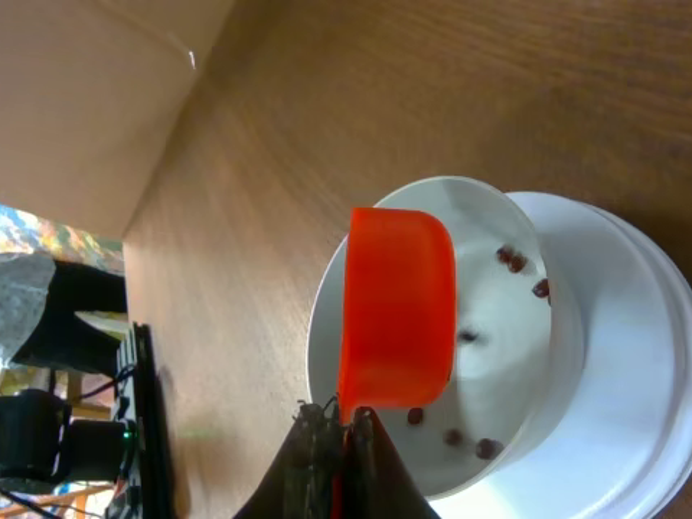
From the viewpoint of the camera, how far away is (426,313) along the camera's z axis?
0.335 ft

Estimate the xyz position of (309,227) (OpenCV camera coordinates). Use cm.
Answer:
(-3.2, -2.9, 41.5)

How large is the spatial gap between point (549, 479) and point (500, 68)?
0.24 m

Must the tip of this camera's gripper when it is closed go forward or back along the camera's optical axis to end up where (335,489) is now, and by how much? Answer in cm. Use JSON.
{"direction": "back", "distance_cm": 3.0}

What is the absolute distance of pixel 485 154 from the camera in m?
0.28

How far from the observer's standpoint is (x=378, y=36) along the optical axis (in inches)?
16.42

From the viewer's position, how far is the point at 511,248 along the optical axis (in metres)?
0.20

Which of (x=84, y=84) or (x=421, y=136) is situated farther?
(x=84, y=84)

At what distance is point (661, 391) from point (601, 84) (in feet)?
0.53

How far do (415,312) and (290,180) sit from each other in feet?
1.25

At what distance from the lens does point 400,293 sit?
4.07 inches

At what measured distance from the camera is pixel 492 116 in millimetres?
288

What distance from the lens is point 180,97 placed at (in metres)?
0.86

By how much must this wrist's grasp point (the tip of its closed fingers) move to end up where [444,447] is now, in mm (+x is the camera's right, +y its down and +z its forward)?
(41, 43, 97)

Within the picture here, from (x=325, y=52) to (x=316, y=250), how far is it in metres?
0.23

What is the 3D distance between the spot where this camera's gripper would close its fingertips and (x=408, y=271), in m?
0.04

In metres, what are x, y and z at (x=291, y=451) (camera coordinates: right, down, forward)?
(-0.008, 0.030, 0.072)

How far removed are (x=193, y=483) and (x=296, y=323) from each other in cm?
20.0

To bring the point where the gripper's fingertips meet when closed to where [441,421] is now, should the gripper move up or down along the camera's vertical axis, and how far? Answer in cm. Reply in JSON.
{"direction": "down", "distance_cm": 3.5}

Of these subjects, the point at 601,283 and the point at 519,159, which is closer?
the point at 601,283

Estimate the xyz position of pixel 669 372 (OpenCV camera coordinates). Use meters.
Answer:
(0.104, 0.036, 0.149)

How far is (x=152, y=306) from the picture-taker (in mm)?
692

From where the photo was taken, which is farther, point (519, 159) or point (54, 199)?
point (54, 199)

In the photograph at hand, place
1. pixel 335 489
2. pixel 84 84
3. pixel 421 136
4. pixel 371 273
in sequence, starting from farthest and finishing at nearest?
pixel 84 84
pixel 421 136
pixel 371 273
pixel 335 489

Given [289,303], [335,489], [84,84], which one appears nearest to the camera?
[335,489]

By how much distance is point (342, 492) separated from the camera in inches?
2.54

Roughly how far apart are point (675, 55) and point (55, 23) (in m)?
0.85
